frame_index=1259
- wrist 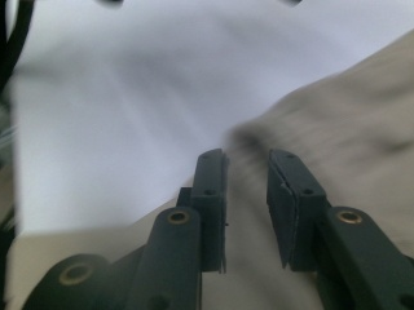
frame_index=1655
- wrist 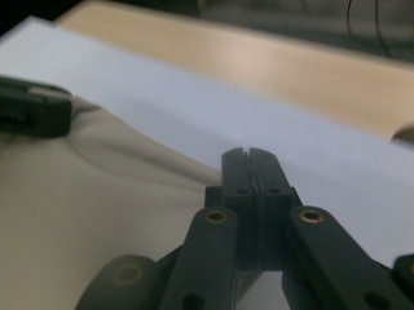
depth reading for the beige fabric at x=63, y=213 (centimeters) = 15.3
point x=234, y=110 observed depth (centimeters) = 23.2
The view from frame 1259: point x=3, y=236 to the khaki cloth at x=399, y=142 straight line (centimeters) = 35.6
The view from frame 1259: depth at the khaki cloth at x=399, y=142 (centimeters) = 15.9
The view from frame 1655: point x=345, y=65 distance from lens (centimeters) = 26.2
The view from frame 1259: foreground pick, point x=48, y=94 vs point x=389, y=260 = point x=389, y=260
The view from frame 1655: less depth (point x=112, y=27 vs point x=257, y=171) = point x=257, y=171
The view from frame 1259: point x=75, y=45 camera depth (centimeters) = 29.0
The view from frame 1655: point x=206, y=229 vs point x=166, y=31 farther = point x=166, y=31
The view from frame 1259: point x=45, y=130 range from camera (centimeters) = 23.0
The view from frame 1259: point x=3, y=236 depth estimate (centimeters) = 29.2
